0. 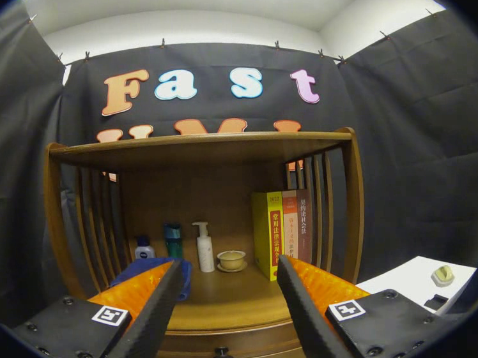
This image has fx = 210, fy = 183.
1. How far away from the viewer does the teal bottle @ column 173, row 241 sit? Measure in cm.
57.8
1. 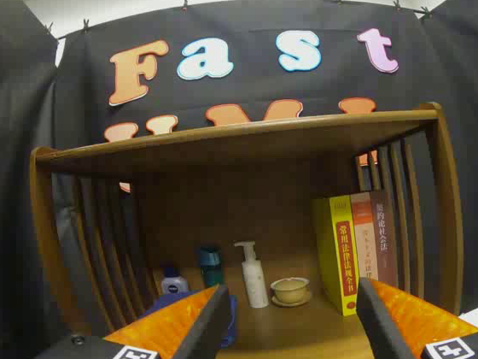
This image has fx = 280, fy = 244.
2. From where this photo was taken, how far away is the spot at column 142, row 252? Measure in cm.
63.4
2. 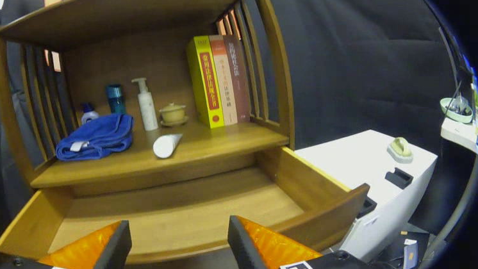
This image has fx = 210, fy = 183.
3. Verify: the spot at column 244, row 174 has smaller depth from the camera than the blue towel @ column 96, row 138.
no
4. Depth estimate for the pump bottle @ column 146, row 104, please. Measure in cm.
59.2
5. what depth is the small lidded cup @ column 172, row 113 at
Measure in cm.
59.4
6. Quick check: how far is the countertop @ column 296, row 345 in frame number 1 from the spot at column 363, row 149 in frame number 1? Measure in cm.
47.7
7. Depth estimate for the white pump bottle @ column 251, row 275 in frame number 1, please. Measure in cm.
59.8
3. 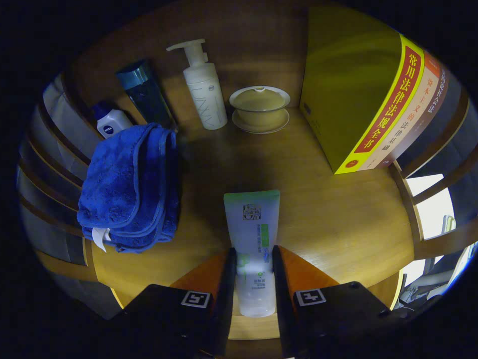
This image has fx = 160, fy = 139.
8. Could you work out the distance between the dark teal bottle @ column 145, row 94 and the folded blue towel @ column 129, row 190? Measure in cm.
15.8
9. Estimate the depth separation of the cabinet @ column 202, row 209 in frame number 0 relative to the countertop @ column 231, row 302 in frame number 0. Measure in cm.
23.9
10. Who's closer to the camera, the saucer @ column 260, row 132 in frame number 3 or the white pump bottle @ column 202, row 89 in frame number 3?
white pump bottle
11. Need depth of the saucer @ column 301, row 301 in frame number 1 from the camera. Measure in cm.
55.5
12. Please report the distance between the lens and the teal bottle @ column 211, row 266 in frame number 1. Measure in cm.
60.3
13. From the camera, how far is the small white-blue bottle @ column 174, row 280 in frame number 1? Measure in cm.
61.2
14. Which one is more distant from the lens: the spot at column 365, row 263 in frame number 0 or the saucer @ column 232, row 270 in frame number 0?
spot at column 365, row 263 in frame number 0
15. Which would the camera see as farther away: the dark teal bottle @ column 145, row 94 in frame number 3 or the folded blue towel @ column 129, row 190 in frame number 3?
dark teal bottle
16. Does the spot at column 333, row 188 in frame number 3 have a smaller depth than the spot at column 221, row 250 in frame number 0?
yes
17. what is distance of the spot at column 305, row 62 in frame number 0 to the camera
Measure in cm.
140.7
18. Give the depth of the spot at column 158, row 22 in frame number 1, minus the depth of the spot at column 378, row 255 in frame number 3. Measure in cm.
113.1
